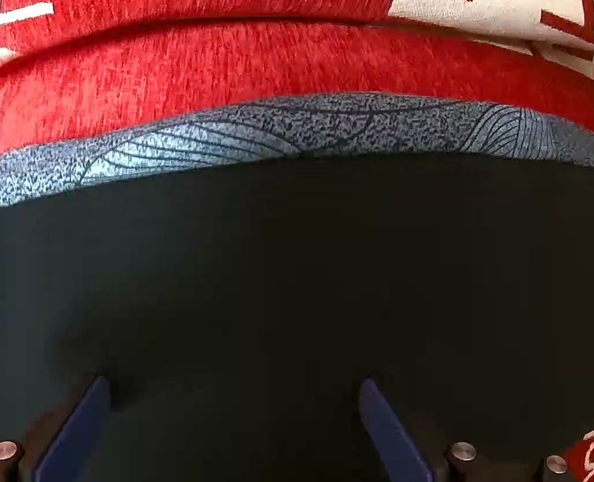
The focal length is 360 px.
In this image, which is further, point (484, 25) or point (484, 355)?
point (484, 25)

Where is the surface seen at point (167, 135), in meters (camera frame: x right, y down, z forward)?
(-0.049, -0.043, 0.130)

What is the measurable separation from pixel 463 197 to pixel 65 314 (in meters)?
0.175

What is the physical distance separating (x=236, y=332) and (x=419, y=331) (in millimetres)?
70

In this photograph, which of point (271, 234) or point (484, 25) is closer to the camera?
point (271, 234)

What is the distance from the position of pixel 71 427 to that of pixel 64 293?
0.203 ft

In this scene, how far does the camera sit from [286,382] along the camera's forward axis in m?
0.118

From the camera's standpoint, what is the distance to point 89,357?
0.357 ft

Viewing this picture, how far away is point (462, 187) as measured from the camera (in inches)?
6.03

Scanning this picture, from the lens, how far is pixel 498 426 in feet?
0.408

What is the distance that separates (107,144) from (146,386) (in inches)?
3.82

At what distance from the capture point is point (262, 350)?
0.121 meters

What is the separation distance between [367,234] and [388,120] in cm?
5.3

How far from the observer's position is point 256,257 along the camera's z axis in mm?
130

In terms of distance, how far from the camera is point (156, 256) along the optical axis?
0.407ft

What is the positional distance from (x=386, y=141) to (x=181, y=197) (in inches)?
3.50

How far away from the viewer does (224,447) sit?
107mm

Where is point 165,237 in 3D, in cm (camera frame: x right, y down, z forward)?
(-4.8, -0.2, 12.6)

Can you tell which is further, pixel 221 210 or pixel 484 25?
pixel 484 25

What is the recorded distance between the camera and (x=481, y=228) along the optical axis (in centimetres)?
15.0

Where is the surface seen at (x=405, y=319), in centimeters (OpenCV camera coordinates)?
(4.3, 2.9, 13.2)
